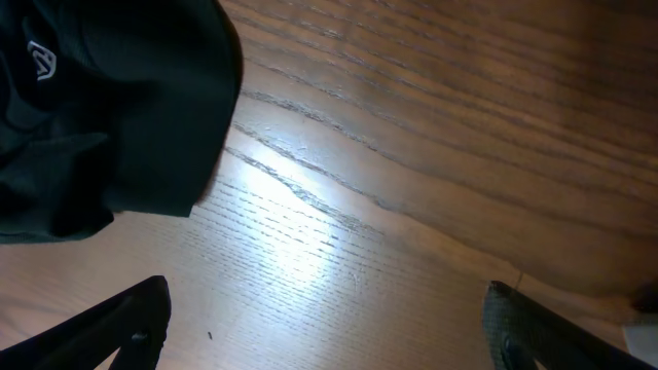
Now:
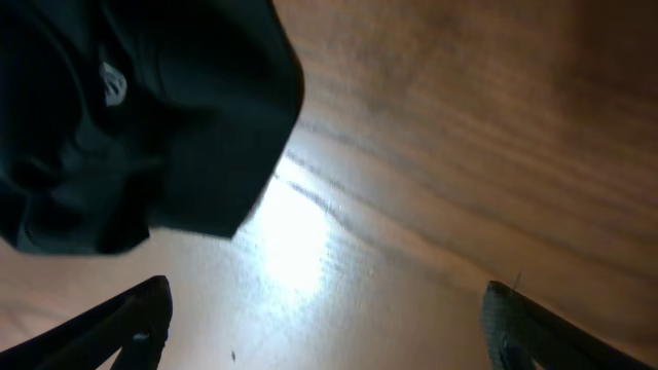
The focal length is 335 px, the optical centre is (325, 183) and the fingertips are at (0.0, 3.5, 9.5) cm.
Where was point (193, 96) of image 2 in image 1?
[128, 70]
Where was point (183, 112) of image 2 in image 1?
[123, 87]
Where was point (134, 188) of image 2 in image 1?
[83, 168]
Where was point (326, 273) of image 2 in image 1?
[299, 251]
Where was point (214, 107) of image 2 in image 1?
[154, 81]
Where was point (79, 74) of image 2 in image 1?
[4, 50]
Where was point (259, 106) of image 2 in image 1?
[198, 77]
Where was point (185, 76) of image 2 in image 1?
[116, 49]
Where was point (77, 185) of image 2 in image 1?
[23, 167]
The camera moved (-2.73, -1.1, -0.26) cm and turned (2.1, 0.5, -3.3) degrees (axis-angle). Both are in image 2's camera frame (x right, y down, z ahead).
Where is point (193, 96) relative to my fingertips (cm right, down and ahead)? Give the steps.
In image 1: (128, 70)
Lens distortion: small
With the camera's turn undone = (128, 70) rotated by (-2.1, -0.5, 3.3) degrees = (133, 72)
Shift in x = 133 - 193 = -60 px
Pixels from centre = 133 - 325 = -192 px
Depth = (focal length × move right - pixels from centre × move ahead) / shift = (335 × (-2.73) - (-192) × (-0.26)) / (-60) = (-914.55 - 49.92) / (-60) = -964.47 / (-60) = 16.1 cm
Right of the camera = (x - centre x) × depth / focal length = (193 - 325) × 16.1 / 335 = -6.3 cm
Down from the camera = (y - centre y) × depth / focal length = (96 - 183) × 16.1 / 335 = -4.2 cm
From the fingertips = (right, down, depth) - fingertips = (-6.3, -4.2, 16.1) - (0.0, 3.5, 9.5) = (-6.3, -7.7, 6.6) cm
Would the fingertips close on that exact spot? no
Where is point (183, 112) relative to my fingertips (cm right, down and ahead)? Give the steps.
In image 1: (123, 87)
Lens distortion: small
With the camera's turn undone = (123, 87) rotated by (-2.1, -0.5, 3.3) degrees = (127, 88)
Shift in x = 127 - 183 = -56 px
Pixels from centre = 127 - 325 = -198 px
Depth = (focal length × move right - pixels from centre × move ahead) / shift = (335 × (-2.73) - (-198) × (-0.26)) / (-56) = (-914.55 - 51.48) / (-56) = -966.03 / (-56) = 17.3 cm
Right of the camera = (x - centre x) × depth / focal length = (183 - 325) × 17.3 / 335 = -7.3 cm
Down from the camera = (y - centre y) × depth / focal length = (112 - 183) × 17.3 / 335 = -3.7 cm
From the fingertips = (right, down, depth) - fingertips = (-7.3, -3.7, 17.3) - (0.0, 3.5, 9.5) = (-7.3, -7.2, 7.8) cm
Would the fingertips close on that exact spot? no
